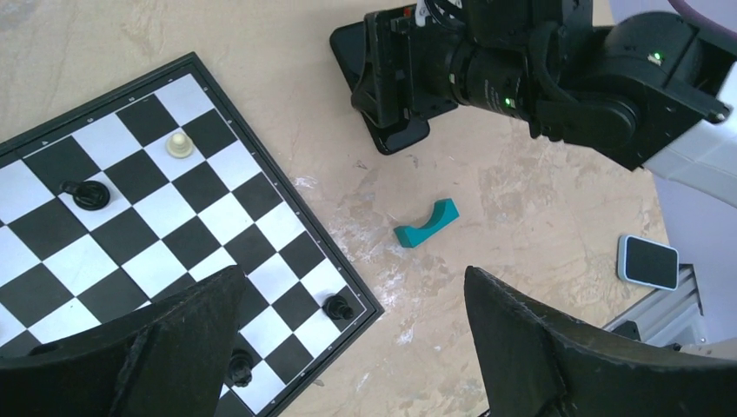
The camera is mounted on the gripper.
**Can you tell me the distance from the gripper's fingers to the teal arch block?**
274mm

